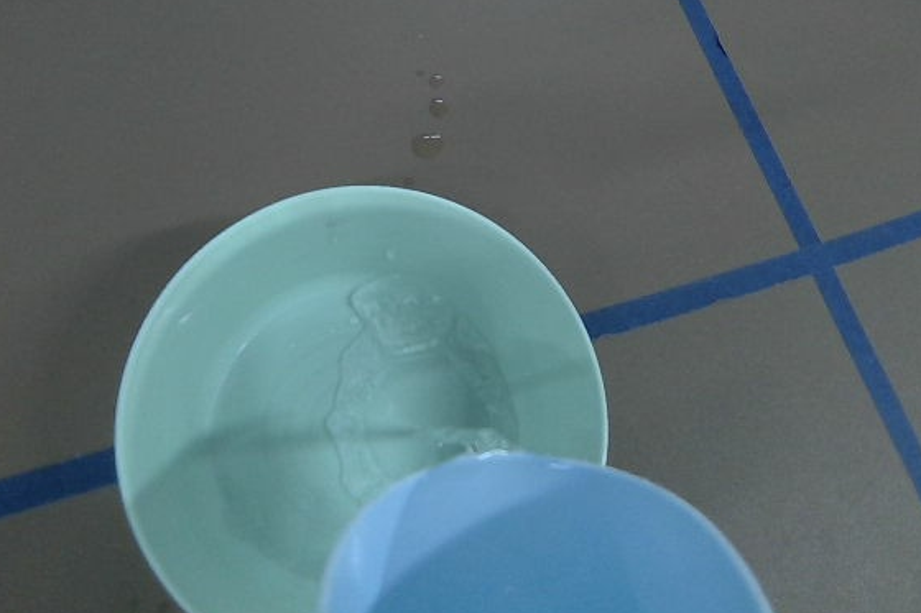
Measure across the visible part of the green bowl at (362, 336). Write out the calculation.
Actual size ≈ 12.0 cm
Opposite edges: (127, 516), (544, 268)
Size in the image = √((544 - 127)² + (516 - 268)²) = 485 px
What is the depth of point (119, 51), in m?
0.26
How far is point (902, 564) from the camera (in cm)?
24.8
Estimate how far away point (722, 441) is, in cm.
25.1
